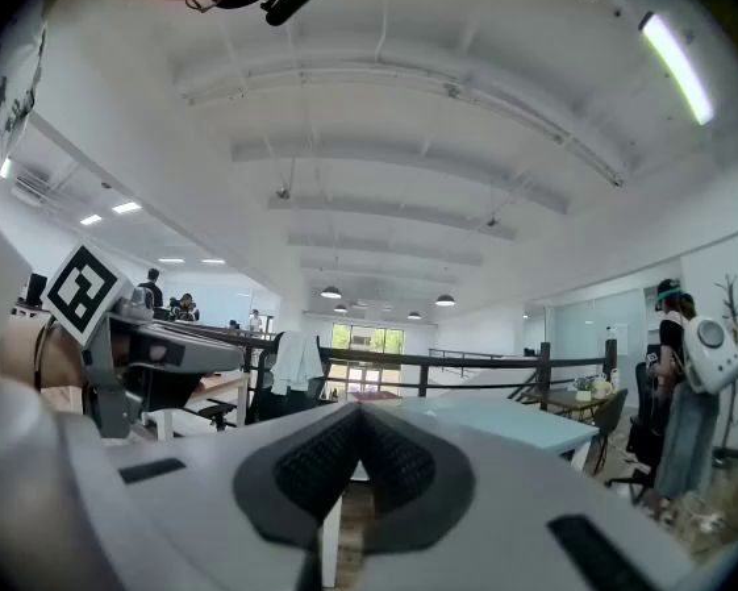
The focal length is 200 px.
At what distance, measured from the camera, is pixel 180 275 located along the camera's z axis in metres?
4.840

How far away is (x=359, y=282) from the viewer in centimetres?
697.4

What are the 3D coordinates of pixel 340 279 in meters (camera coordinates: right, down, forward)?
(-1.023, -0.563, 6.955)

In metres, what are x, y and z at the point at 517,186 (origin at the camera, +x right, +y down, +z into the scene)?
(2.475, -1.857, 2.677)

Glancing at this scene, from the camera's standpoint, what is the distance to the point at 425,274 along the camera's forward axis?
261.31 inches

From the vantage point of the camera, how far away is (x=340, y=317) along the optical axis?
6.762m

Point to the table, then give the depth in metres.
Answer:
[507, 421], 0.781 metres

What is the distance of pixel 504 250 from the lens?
4719 millimetres

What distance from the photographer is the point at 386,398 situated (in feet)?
3.360

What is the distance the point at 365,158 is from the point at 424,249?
3389 millimetres

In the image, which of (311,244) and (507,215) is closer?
(507,215)

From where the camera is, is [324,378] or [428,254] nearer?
[324,378]

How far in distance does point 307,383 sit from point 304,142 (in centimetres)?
314.6

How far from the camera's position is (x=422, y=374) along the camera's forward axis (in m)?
1.482

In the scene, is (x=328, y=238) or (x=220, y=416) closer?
(x=220, y=416)

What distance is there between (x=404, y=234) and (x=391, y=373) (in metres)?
5.160

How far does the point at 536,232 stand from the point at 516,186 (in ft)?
5.656

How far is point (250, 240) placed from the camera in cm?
373.5
